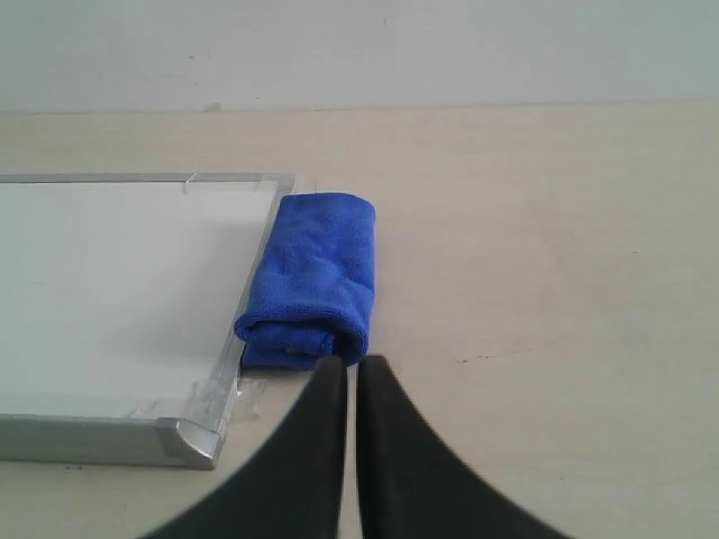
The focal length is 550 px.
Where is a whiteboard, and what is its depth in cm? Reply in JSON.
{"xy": [112, 292], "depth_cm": 41.2}
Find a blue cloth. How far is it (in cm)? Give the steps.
Position in the image: (312, 279)
Opposite edges: (253, 279), (375, 283)
Size in pixels = √((375 - 253)² + (283 - 279)²) = 122 px
True size ≈ 8.4 cm
Depth = focal length × true size / size in pixels = 550 × 8.4 / 122 = 37.9 cm
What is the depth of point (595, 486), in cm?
27.6
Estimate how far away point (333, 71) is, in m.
0.638
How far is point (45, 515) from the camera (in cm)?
27.9
